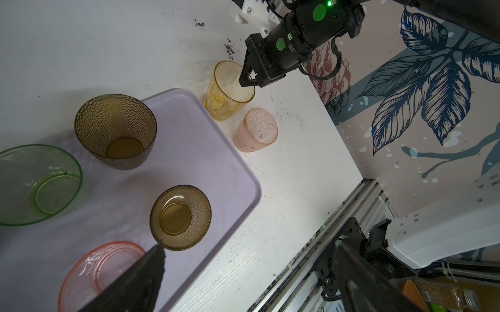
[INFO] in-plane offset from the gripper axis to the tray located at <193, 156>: Left 101 mm and down 68 mm.
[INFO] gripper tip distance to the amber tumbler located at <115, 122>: 262 mm.
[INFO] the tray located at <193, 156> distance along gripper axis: 233 mm.
